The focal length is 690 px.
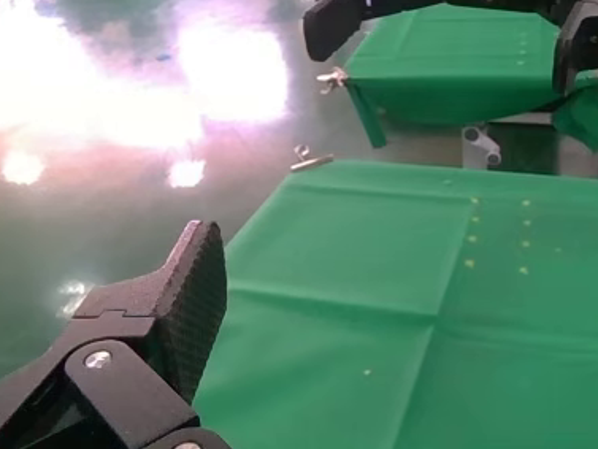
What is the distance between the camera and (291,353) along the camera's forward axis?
689 millimetres

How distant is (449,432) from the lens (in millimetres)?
590

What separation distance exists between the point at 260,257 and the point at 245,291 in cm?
6.0

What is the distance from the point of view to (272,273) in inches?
31.09

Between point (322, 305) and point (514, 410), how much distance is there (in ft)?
0.755

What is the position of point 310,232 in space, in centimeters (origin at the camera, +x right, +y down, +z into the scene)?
(1.6, 0.9, 84.8)

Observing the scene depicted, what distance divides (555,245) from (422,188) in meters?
0.202

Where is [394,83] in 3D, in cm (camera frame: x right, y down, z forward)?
(18.8, -27.6, 132.9)

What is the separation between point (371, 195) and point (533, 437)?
41.0 centimetres

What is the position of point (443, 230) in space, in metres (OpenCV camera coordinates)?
(0.177, 0.008, 0.827)

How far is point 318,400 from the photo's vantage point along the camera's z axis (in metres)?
0.637

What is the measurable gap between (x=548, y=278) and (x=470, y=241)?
106 millimetres

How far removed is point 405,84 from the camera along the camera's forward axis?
1326 millimetres

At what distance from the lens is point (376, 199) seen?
898mm

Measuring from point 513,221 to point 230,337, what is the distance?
0.372 m

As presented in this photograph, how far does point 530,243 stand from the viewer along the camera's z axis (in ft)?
2.603

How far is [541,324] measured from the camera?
2.226 ft

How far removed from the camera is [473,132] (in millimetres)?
1342
